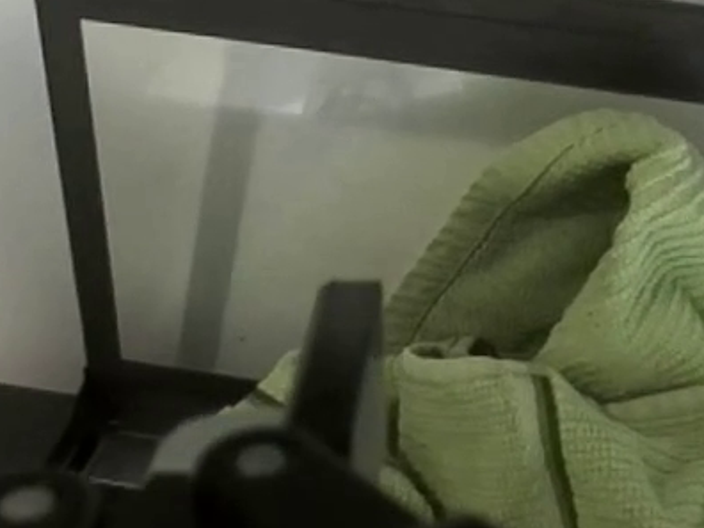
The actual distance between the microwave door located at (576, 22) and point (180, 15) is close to 103 mm.
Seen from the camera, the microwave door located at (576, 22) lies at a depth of 318 mm.
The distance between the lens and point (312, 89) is 357 mm.
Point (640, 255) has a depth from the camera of 319 mm.
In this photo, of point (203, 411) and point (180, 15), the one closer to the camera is point (180, 15).
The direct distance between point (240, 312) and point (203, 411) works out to 41 mm.
